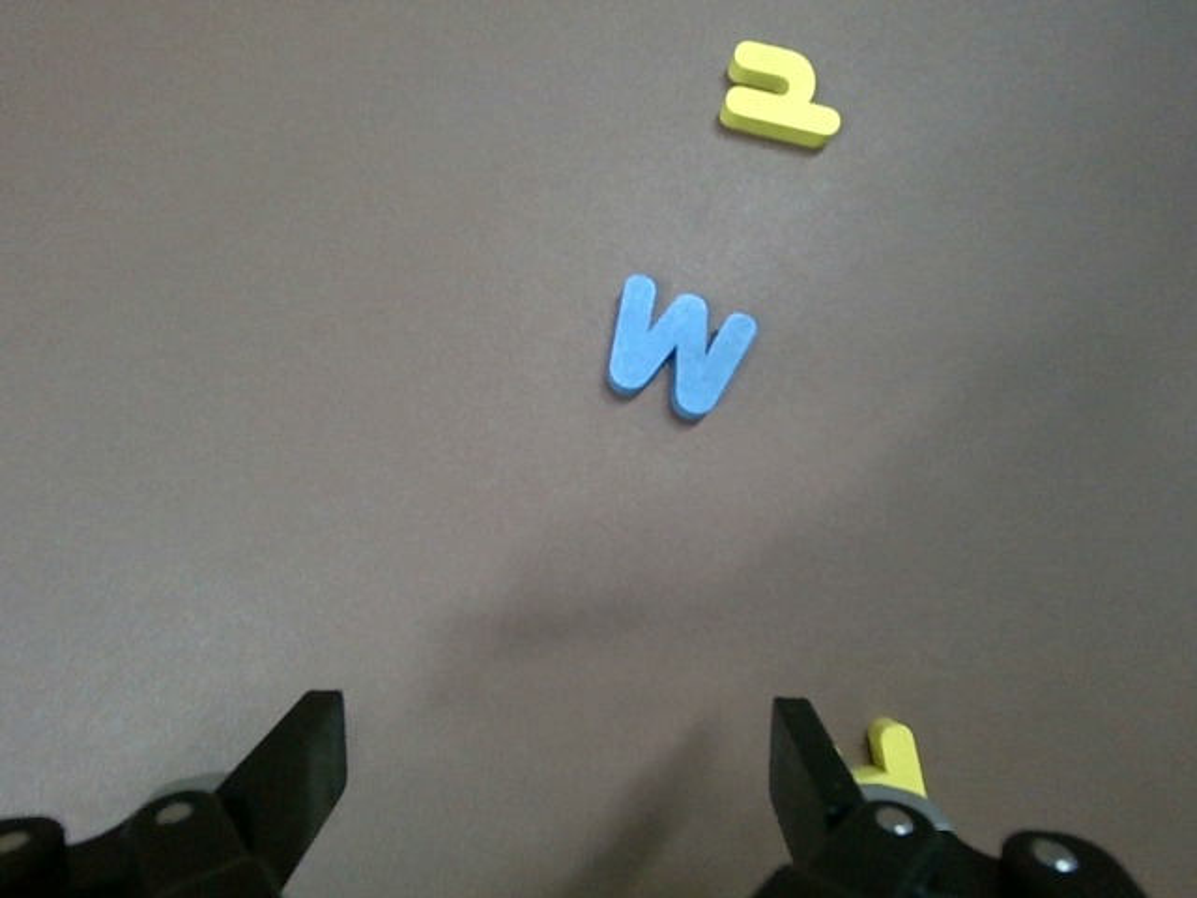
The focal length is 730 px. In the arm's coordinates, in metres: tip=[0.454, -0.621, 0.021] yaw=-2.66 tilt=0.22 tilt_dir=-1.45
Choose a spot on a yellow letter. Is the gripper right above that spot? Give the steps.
Yellow letter: pixel (896, 754)
Spot straight below the gripper: (557, 704)
Error right in the picture ≈ 0.089 m
Error up in the picture ≈ -0.015 m
Picture right, in the arm's axes = (cos(yaw), sin(yaw)) = (cos(-2.66), sin(-2.66)) = (-0.886, -0.463)
Picture up, in the arm's axes = (-sin(yaw), cos(yaw)) = (0.463, -0.886)
Move = error right × picture right + error up × picture up = 0.089 × (-0.886, -0.463) + (-0.015) × (0.463, -0.886) = (-0.086, -0.028) m
Target = tip + move = (0.454, -0.621) + (-0.086, -0.028) = (0.368, -0.649) m
Length of the move = √((-0.086)² + (-0.028)²) = 0.090 m
Lined up (within 0.02 m)? 0.090 ≥ 0.02, so no
